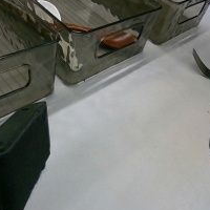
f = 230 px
Input: What's farther from the viewpoint: pixel (38, 11) or pixel (83, 194)?
Output: Pixel (38, 11).
Input: how far away is pixel (202, 119) from the camera in this shot
Give it in metres.
Output: 0.291 metres.
Input: please estimate depth for pixel (30, 136)
Give it in metres.
Output: 0.080 metres.
Input: Give me the range from the camera to pixel (118, 168). Give it in metres.
Output: 0.224 metres.
Input: Let me know the depth of pixel (187, 65). Give it in metres.
Output: 0.360 metres.
Input: Tell me the distance from the viewpoint to pixel (192, 58). Give it in metres.
Output: 0.377 metres.
